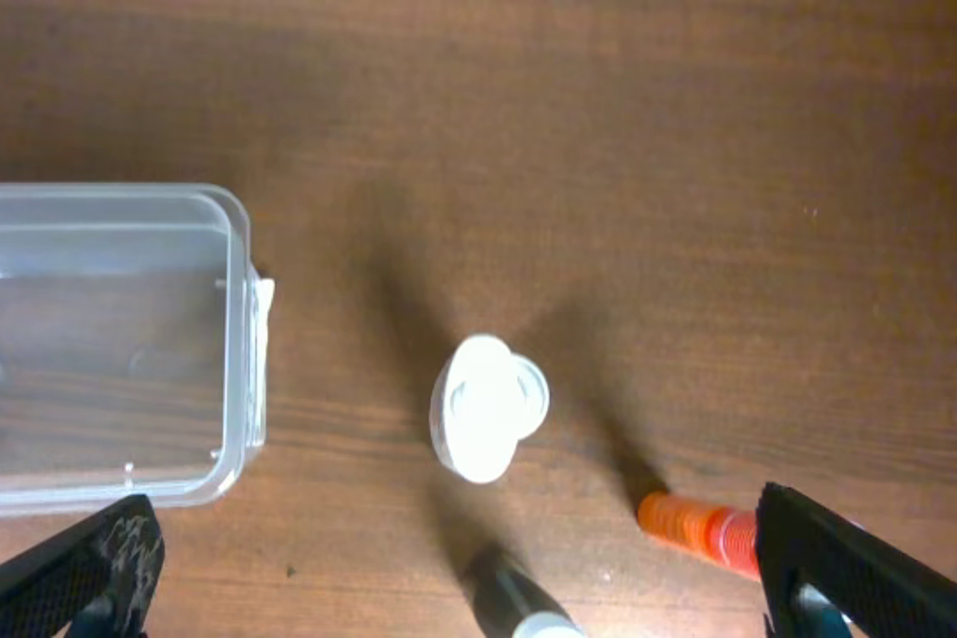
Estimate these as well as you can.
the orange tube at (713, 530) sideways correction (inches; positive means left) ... -5
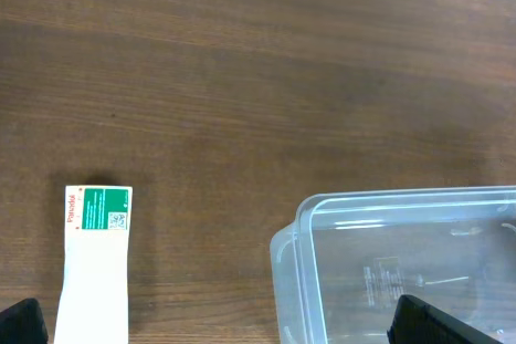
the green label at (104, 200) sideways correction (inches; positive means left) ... +4
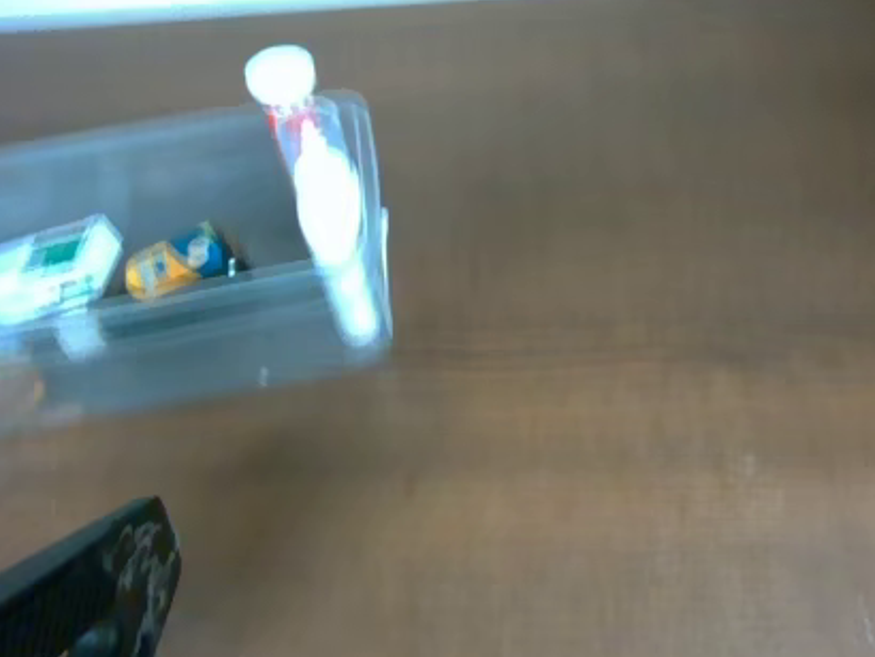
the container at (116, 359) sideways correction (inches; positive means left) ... +8
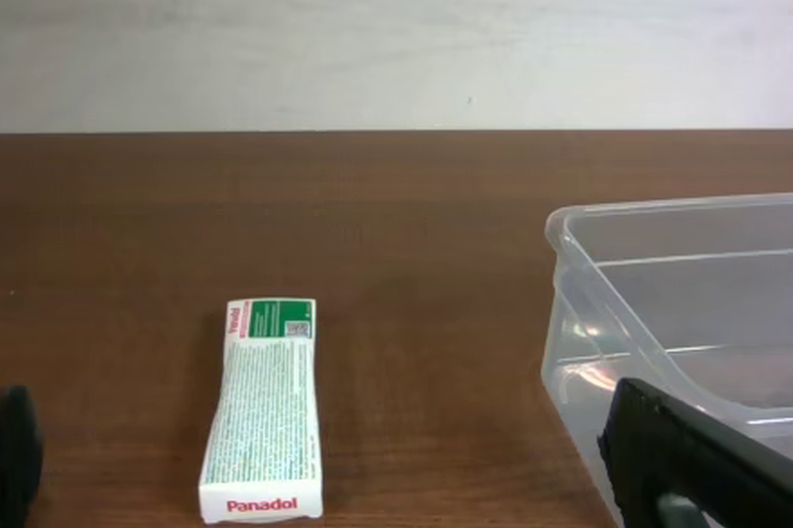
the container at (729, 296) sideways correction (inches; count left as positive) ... -9
